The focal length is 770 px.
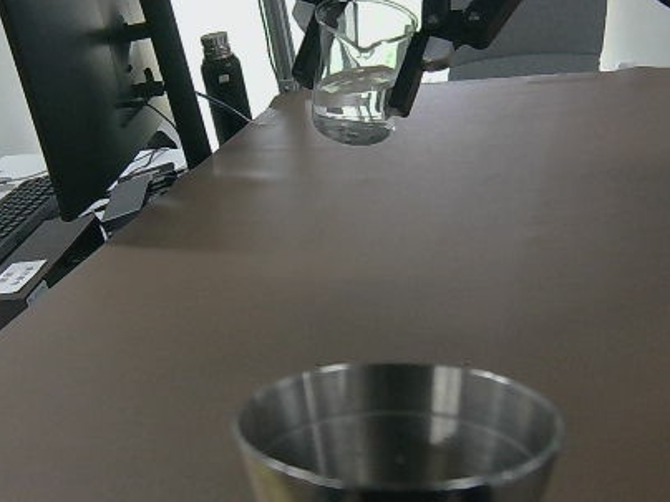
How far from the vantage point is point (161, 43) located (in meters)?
1.06

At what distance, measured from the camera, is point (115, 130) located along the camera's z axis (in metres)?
1.03

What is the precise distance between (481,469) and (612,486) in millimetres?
329

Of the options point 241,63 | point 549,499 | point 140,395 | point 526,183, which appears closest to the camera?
point 549,499

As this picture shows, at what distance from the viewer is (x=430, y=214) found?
841 millimetres

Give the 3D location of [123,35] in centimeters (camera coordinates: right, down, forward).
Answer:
(-29.5, -30.1, 108.2)

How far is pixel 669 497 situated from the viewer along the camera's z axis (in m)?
0.45

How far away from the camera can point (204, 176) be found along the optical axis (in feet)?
3.49

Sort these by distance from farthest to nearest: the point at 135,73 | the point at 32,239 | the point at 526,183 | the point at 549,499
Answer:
1. the point at 135,73
2. the point at 32,239
3. the point at 526,183
4. the point at 549,499

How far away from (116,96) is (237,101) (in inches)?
12.18

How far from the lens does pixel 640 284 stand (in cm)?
65.3

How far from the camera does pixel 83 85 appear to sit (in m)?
0.95

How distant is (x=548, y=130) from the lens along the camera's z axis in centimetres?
100.9

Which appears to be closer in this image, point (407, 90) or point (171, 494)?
point (407, 90)

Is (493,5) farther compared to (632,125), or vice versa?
(632,125)

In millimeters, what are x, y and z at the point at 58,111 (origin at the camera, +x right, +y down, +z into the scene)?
(-314, -158, 879)

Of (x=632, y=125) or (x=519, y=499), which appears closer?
(x=519, y=499)

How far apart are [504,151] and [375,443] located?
83.1cm

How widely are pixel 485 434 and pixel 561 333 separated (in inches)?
17.97

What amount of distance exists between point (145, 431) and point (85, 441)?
0.05m

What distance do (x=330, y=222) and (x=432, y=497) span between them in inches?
28.73

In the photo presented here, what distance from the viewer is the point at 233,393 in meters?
0.60

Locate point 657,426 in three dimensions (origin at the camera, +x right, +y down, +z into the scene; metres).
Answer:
(0.210, 0.114, 0.500)
